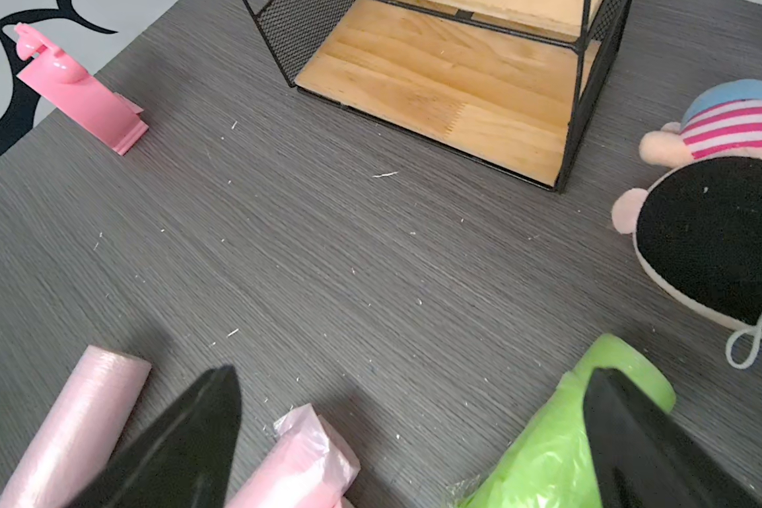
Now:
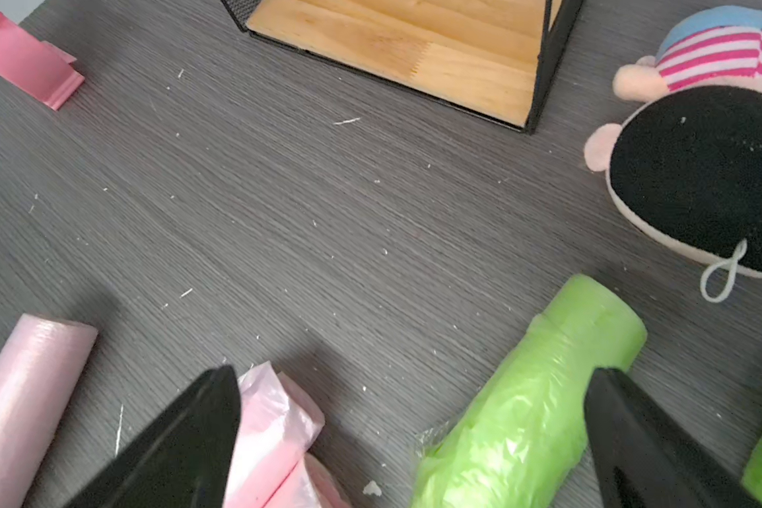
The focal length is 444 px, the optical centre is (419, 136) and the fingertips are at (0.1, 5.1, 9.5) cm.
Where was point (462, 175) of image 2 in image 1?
[494, 230]
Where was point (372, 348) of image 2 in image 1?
[405, 396]
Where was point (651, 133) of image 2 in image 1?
[675, 200]
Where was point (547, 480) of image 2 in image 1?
out of view
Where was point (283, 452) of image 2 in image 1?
[322, 494]
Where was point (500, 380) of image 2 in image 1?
[530, 435]
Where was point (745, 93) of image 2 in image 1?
out of view
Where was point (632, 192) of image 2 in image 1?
[658, 255]
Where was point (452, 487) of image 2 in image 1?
out of view
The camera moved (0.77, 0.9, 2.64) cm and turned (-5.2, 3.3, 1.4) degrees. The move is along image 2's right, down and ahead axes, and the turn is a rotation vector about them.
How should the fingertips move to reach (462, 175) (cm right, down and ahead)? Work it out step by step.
In image 1: (494, 230)
Lens distortion: small, but non-square pixels can throw off triangulation
Depth ≈ 34.1 cm
Right of the camera ≈ 3.3 cm
Down from the camera ≈ 2.8 cm
Offset = (right, down, depth) - fingertips = (3.3, 2.8, 34.1) - (0.1, 5.1, 9.5) = (3.2, -2.3, 24.6) cm
Between the fingers? no
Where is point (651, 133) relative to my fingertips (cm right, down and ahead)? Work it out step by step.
In image 1: (675, 200)
Lens distortion: small, but non-square pixels can throw off triangulation
Depth ≈ 24.8 cm
Right of the camera = (x - centre x) × depth / focal length = (651 - 419) × 24.8 / 444 = 13.0 cm
Down from the camera = (y - centre y) × depth / focal length = (133 - 136) × 24.8 / 444 = -0.2 cm
Offset = (right, down, depth) - fingertips = (13.0, -0.2, 24.8) - (0.1, 5.1, 9.5) = (12.9, -5.3, 15.3) cm
Between the fingers? no
